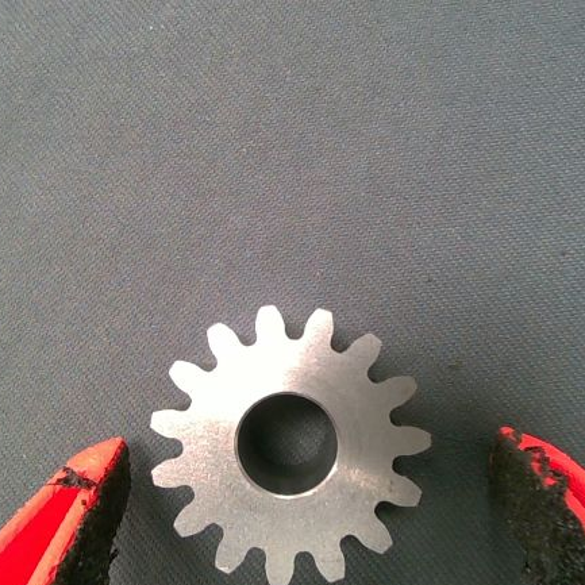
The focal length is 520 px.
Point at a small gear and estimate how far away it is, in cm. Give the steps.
Pixel: (310, 520)
Edge pixels: (212, 370), (388, 546)
Apparent size = sqrt((388 - 212)^2 + (546 - 370)^2) = 249 px
Actual size ≈ 3.7 cm
Distance = focal length * actual size / apparent size = 520 * 3.7 / 249 = 7.7 cm
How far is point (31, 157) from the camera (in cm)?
10.7
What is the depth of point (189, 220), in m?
0.105
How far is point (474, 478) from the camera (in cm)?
9.9
